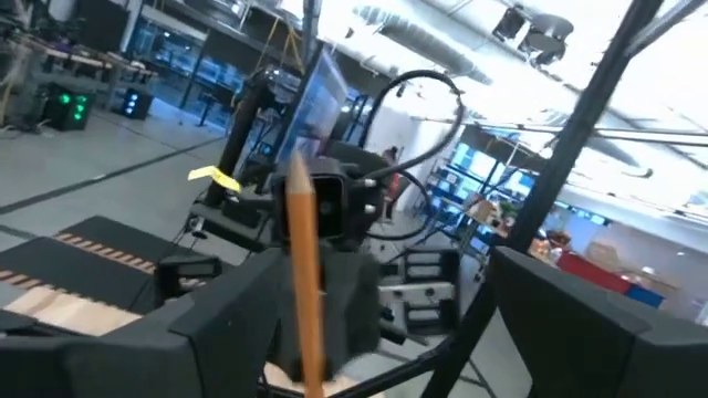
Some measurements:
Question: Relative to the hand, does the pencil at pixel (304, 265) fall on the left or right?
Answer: left

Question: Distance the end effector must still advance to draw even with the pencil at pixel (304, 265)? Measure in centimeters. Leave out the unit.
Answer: 1.3

